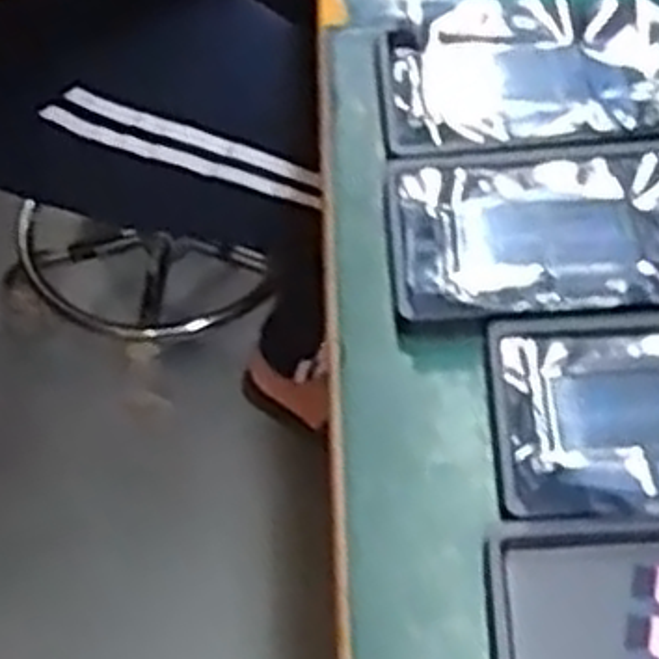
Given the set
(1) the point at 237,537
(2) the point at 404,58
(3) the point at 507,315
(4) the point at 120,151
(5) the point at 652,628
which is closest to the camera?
(5) the point at 652,628

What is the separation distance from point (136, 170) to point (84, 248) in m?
0.389

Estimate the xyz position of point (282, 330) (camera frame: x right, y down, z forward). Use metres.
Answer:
(-0.049, 0.002, 1.309)

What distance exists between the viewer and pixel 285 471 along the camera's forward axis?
50.79 inches

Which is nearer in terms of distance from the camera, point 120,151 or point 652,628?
point 652,628

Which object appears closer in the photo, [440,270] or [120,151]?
[440,270]

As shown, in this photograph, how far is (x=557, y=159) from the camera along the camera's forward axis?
22.65 inches

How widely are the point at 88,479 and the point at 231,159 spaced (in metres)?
0.493

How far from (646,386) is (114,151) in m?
0.564

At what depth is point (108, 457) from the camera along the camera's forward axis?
1.319 metres

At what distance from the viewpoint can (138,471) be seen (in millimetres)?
1315

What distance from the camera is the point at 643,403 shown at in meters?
0.500

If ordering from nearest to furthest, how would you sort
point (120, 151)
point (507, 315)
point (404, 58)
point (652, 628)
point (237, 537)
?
1. point (652, 628)
2. point (507, 315)
3. point (404, 58)
4. point (120, 151)
5. point (237, 537)

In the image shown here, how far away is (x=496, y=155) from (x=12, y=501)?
87.8cm

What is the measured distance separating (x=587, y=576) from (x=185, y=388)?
2.941 ft

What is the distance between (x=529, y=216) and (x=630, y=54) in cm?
12.6

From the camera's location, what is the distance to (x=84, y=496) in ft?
4.305

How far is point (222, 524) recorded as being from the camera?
4.223 feet

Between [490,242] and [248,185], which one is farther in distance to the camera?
[248,185]

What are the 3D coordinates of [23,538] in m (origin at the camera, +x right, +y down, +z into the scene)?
(-0.314, 0.216, 1.300)

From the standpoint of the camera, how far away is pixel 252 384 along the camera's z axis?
132.3 cm

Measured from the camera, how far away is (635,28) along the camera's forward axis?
626 mm

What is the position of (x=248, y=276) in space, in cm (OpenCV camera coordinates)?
(-8.8, -5.7, 138.7)
